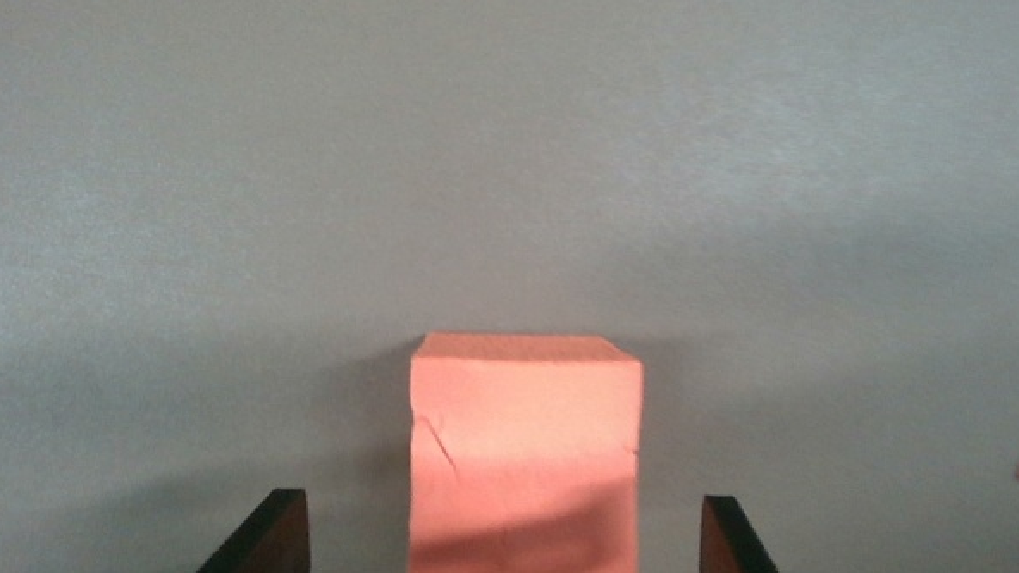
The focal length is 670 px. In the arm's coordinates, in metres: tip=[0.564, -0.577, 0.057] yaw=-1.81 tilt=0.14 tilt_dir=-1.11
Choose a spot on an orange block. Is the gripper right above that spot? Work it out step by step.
Orange block: at (525, 420)
Spot straight below the gripper: (505, 533)
Error right in the picture ≈ 0.006 m
Error up in the picture ≈ 0.027 m
Picture right, in the arm's axes = (cos(yaw), sin(yaw)) = (cos(-1.81), sin(-1.81)) = (-0.237, -0.972)
Picture up, in the arm's axes = (-sin(yaw), cos(yaw)) = (0.972, -0.237)
Move = error right · picture right + error up · picture up = 0.006 · (-0.237, -0.972) + 0.027 · (0.972, -0.237) = (0.025, -0.012) m
Target = tip + move = (0.564, -0.577) + (0.025, -0.012) = (0.589, -0.589) m
Length of the move = √(0.025² + (-0.012)²) = 0.028 m
Lined up (within 0.02 m)? 0.028 ≥ 0.02, so no
